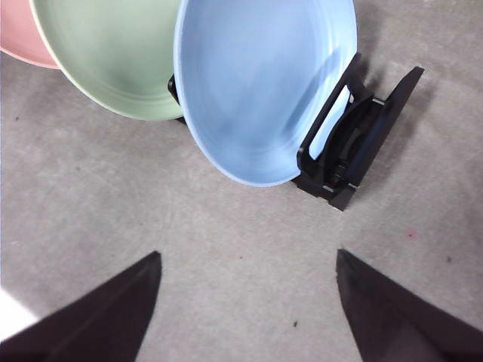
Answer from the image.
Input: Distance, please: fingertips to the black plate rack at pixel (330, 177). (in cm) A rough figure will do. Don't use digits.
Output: twenty-one centimetres
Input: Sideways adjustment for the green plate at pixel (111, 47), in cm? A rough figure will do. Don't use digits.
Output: twelve centimetres left
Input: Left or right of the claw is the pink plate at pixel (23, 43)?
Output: left
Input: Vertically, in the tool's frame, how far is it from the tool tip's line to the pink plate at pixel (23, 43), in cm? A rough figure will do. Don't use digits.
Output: eight centimetres up
